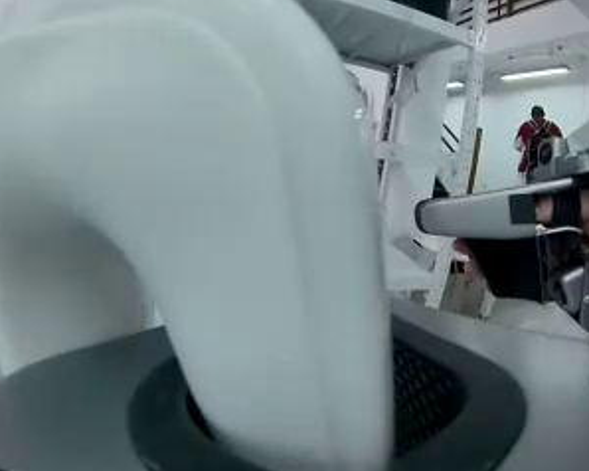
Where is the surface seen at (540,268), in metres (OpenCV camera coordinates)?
(0.189, 0.037, 0.198)

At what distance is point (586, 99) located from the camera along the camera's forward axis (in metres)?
2.617

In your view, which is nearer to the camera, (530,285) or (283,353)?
(283,353)

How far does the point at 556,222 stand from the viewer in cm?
15.7

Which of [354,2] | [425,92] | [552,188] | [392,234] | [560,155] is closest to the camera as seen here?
[552,188]

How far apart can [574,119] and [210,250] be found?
4925mm

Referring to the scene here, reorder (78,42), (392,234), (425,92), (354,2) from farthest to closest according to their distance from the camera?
1. (392,234)
2. (425,92)
3. (354,2)
4. (78,42)

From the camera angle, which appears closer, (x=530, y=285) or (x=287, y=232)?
(x=287, y=232)

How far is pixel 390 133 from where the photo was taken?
1.390 metres

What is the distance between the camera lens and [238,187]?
2.10 inches

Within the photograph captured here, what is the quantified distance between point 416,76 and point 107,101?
57.09 inches

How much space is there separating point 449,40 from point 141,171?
1078 millimetres

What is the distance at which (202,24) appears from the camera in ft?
0.149

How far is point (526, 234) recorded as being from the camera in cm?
16.1

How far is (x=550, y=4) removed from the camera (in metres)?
2.099

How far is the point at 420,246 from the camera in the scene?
4.009 ft

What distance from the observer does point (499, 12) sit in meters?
2.796

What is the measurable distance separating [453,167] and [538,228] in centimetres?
84.2

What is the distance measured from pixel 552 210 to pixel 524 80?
5129mm

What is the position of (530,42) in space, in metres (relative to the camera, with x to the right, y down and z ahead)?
(3.023, -2.227, 2.551)

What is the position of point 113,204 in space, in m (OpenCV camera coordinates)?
(-0.039, -0.005, 0.060)

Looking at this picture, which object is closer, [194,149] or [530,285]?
[194,149]

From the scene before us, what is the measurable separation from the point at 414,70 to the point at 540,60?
3.854 meters
